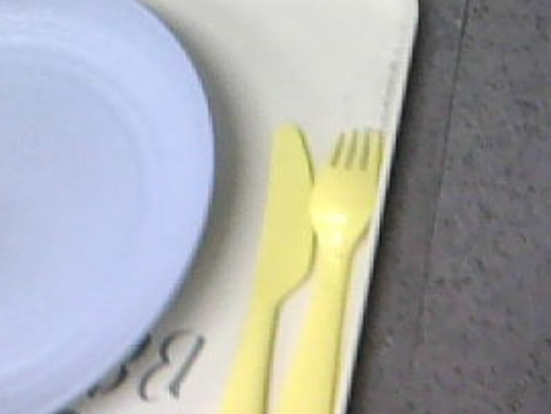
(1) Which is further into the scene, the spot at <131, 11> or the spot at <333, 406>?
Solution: The spot at <131, 11>.
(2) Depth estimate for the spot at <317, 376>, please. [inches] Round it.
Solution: 14 inches.
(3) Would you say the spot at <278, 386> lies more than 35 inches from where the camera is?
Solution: Nope.
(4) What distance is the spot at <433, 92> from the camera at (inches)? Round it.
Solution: 17 inches.
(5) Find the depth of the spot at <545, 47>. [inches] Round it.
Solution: 17 inches.
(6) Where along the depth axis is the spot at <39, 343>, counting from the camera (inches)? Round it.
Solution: 16 inches.
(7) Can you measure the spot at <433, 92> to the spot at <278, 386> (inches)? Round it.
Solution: 6 inches.
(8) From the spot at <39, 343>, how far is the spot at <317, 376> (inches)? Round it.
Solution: 4 inches.
